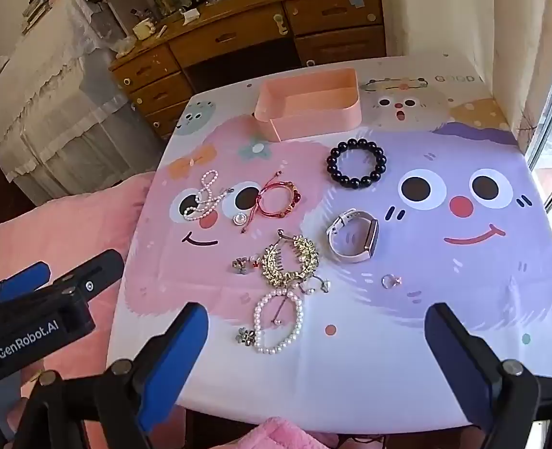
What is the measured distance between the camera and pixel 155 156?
1.55 metres

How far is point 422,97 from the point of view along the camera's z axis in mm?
438

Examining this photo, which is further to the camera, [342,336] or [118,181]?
[118,181]

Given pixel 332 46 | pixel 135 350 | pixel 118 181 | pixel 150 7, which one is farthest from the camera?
pixel 118 181

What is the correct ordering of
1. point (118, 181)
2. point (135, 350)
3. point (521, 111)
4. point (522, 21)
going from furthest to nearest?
point (118, 181)
point (135, 350)
point (521, 111)
point (522, 21)

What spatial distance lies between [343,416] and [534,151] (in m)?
0.46

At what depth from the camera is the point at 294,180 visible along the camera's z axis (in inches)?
17.14

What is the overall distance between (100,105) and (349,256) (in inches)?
55.61

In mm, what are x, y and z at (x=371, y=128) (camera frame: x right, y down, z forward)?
(151, -155, 437)

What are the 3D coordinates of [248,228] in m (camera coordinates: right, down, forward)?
(-0.039, 0.006, 0.420)

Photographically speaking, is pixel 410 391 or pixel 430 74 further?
pixel 430 74

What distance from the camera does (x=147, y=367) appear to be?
0.08 metres

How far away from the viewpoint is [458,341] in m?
0.08

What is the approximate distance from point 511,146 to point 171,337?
48.7cm

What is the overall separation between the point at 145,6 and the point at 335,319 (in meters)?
1.72

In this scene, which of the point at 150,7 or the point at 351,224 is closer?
the point at 351,224

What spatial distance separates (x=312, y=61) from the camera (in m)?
1.02

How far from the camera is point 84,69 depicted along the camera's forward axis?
1.03 meters

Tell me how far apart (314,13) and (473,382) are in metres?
1.11

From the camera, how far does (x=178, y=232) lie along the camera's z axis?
1.533 feet

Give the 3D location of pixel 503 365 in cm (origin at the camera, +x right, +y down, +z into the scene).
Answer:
(6.6, 4.3, 6.1)

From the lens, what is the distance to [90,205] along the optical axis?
2.807 feet

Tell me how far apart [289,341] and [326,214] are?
17.1cm
